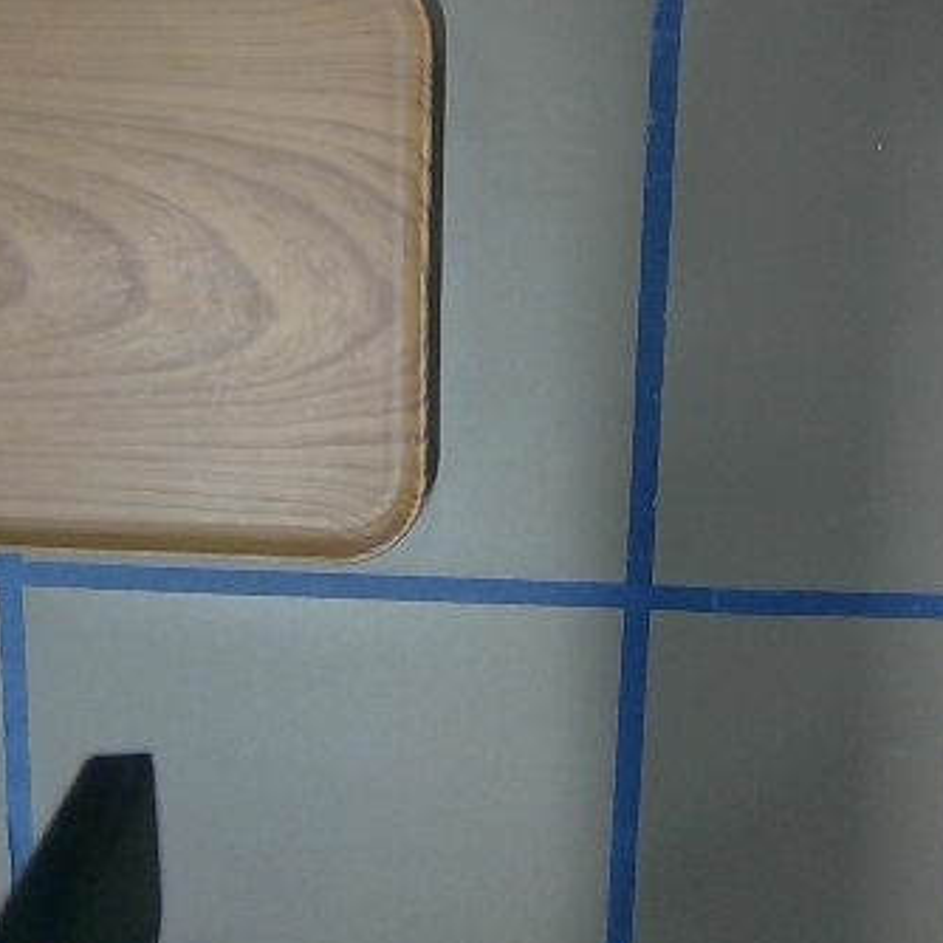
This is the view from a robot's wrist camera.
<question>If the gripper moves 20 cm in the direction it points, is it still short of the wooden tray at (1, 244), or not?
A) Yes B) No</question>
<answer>A) Yes</answer>
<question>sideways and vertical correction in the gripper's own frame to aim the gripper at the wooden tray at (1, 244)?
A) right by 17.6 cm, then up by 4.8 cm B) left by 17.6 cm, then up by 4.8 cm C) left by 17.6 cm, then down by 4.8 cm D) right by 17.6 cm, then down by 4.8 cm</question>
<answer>B) left by 17.6 cm, then up by 4.8 cm</answer>
